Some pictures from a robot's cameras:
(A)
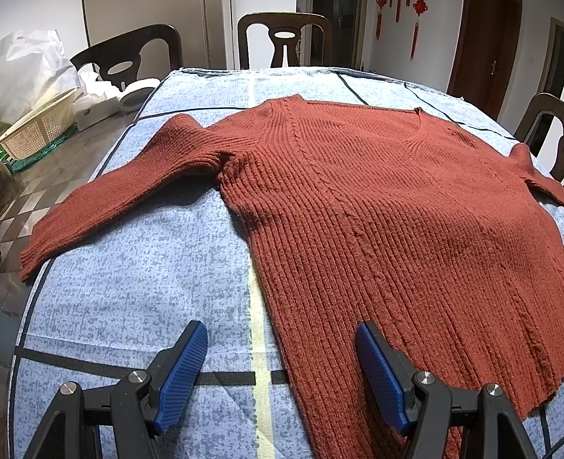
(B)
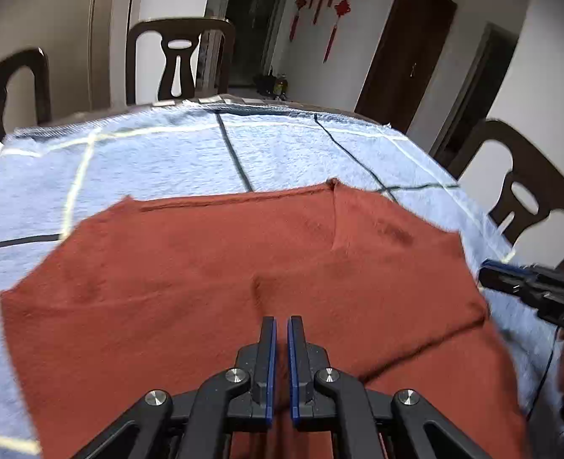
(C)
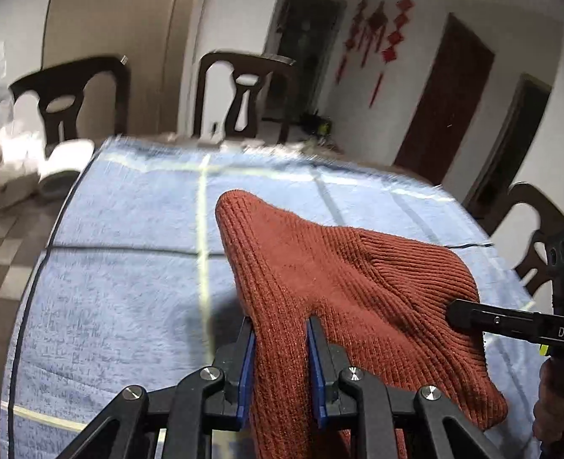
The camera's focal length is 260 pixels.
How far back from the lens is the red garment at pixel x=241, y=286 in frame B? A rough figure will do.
roughly 0.15 m
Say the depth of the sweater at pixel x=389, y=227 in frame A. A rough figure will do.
roughly 0.15 m
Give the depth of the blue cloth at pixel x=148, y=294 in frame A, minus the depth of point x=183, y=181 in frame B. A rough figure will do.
-0.10 m
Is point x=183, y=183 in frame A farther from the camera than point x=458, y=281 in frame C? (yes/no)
yes
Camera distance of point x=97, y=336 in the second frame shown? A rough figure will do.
roughly 0.10 m
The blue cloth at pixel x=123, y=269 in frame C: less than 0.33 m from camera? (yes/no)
yes
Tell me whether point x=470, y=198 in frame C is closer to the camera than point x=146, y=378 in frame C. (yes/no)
no
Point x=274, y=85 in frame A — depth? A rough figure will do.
roughly 0.39 m
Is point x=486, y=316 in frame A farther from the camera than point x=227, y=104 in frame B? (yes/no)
no
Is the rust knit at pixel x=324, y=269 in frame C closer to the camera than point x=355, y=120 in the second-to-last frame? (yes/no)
yes
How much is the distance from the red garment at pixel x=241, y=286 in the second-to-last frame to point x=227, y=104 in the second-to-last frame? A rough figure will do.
roughly 0.28 m
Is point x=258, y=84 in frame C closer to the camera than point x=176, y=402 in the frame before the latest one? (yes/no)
no
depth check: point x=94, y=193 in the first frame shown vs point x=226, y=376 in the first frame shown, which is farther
point x=94, y=193 in the first frame shown
